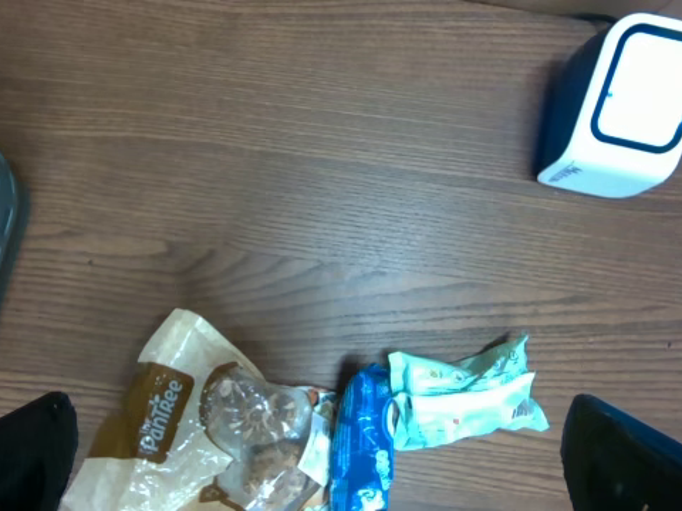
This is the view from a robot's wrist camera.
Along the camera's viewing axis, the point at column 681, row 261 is 43.6 cm out.
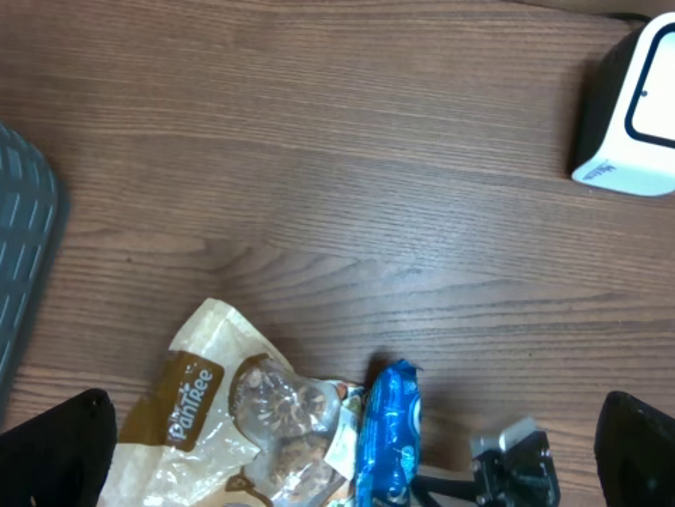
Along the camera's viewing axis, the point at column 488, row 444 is 27.2 cm out.
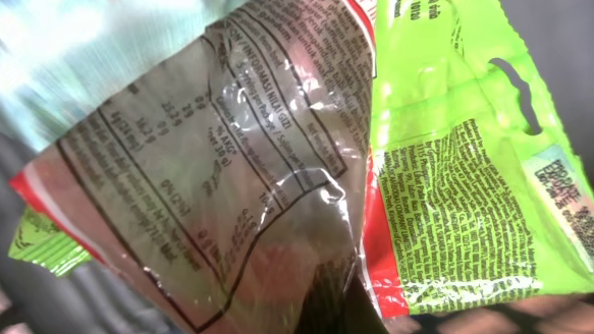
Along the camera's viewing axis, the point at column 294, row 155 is 8.0 cm out.
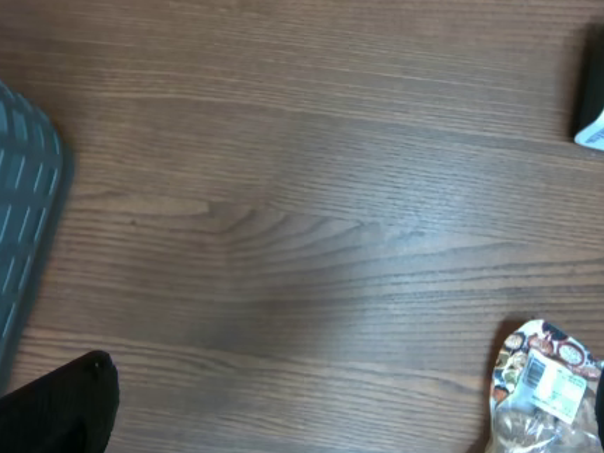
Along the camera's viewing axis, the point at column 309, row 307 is 39.7 cm out.
